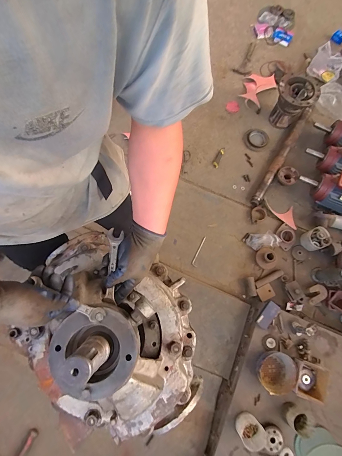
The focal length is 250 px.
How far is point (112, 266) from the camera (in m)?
0.539
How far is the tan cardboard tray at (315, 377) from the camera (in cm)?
119.2
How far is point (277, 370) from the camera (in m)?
1.135
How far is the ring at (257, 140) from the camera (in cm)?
162.7
